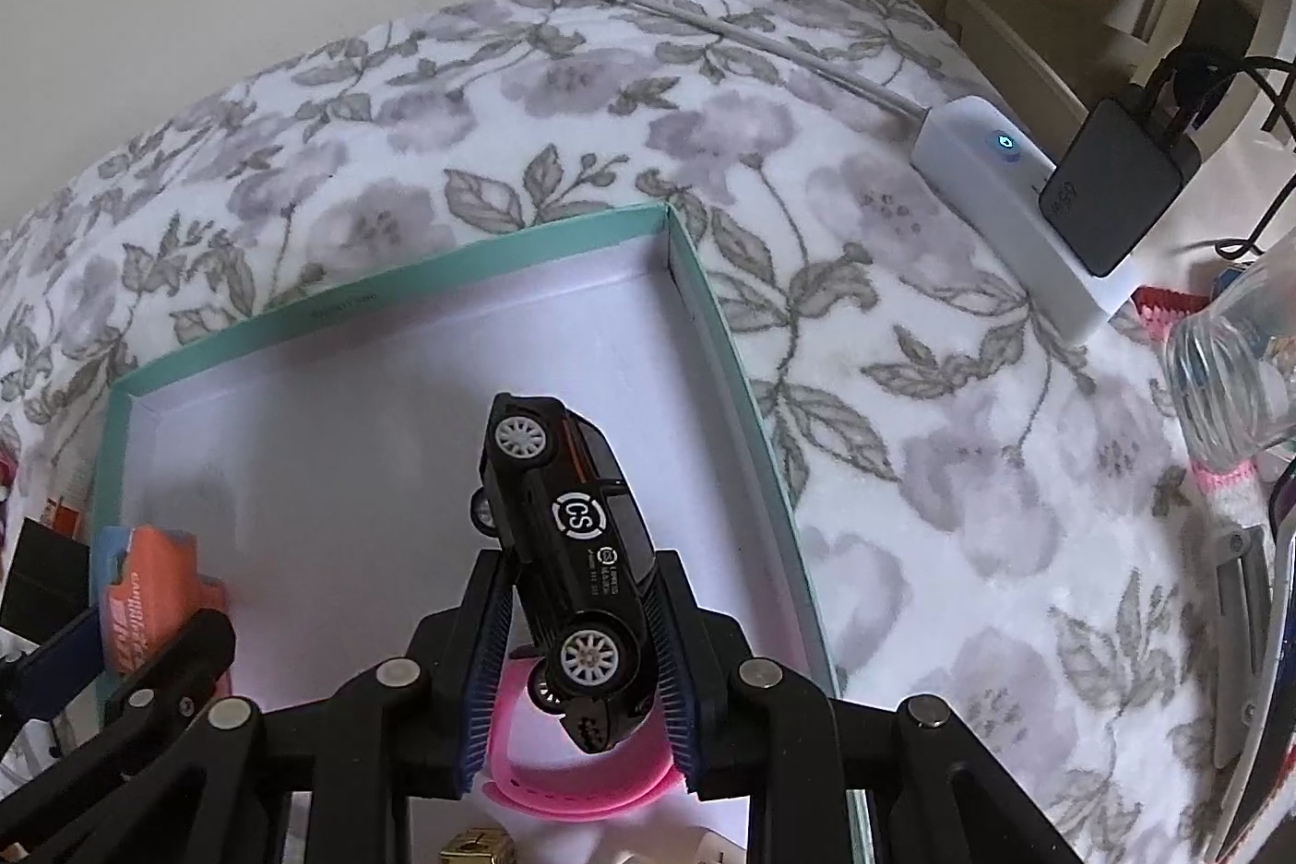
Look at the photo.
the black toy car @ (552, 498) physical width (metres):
0.03
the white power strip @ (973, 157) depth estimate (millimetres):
171
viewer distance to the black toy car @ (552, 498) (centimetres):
11
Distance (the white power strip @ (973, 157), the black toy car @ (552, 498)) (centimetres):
22
